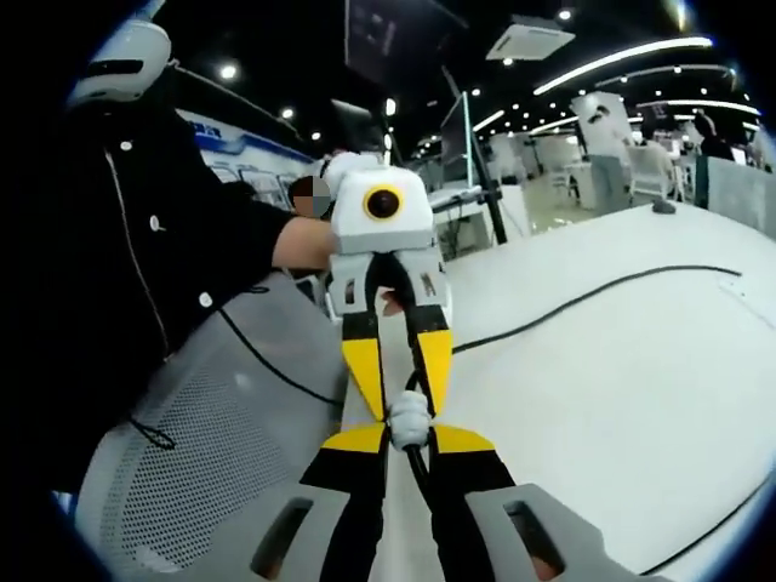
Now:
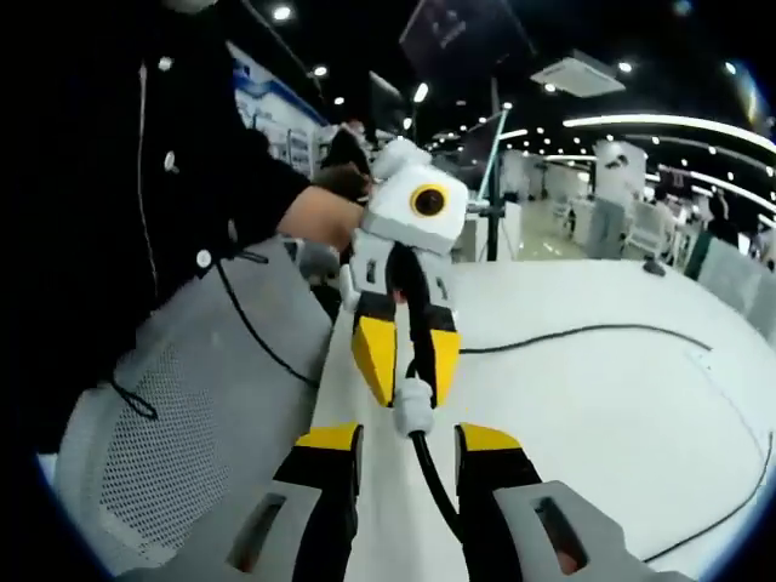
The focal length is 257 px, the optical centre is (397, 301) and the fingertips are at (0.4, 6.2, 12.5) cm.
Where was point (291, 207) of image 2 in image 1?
[278, 242]
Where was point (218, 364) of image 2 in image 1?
[237, 398]
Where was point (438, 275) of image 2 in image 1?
[423, 272]
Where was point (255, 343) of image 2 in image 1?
[271, 374]
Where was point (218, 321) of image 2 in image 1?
[232, 361]
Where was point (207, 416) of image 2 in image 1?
[231, 447]
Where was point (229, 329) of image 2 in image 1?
[244, 365]
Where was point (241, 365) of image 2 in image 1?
[261, 396]
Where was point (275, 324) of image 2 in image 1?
[290, 353]
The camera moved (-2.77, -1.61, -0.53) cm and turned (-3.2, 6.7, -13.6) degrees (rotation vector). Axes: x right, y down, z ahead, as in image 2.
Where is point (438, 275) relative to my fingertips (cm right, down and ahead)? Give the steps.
In image 1: (423, 272)
Lens distortion: small
With the camera's turn undone = (423, 272) rotated by (3.2, -6.7, 13.6) degrees = (401, 261)
Shift in x = 401 - 438 = -37 px
Pixels from centre = 401 - 397 = 4 px
Depth = (focal length * move right - pixels from centre * move ahead) / shift = (257 * (-2.77) - 4 * (-0.53)) / (-37) = (-711.89 - (-2.12)) / (-37) = -709.77 / (-37) = 19.2 cm
Right of the camera = (x - centre x) * depth / focal length = (438 - 397) * 19.2 / 257 = 3.1 cm
Down from the camera = (y - centre y) * depth / focal length = (275 - 301) * 19.2 / 257 = -1.9 cm
From the fingertips = (right, down, depth) - fingertips = (3.1, -1.9, 19.2) - (0.4, 6.2, 12.5) = (2.7, -8.1, 6.7) cm
Would closing now pinch that exact spot? no
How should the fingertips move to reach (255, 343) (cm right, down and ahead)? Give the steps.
In image 1: (271, 374)
Lens distortion: noticeable, but triangulation still works here
With the camera's turn undone = (271, 374) rotated by (3.2, -6.7, 13.6) degrees = (220, 326)
Shift in x = 220 - 255 = -35 px
Pixels from centre = 220 - 397 = -177 px
Depth = (focal length * move right - pixels from centre * move ahead) / shift = (257 * (-2.77) - (-177) * (-0.53)) / (-35) = (-711.89 - 93.81) / (-35) = -805.7 / (-35) = 23.0 cm
Right of the camera ≈ -14.5 cm
Down from the camera ≈ 4.3 cm
From the fingertips = (right, down, depth) - fingertips = (-14.5, 4.3, 23.0) - (0.4, 6.2, 12.5) = (-14.9, -1.9, 10.5) cm
Would closing now pinch that exact spot? no
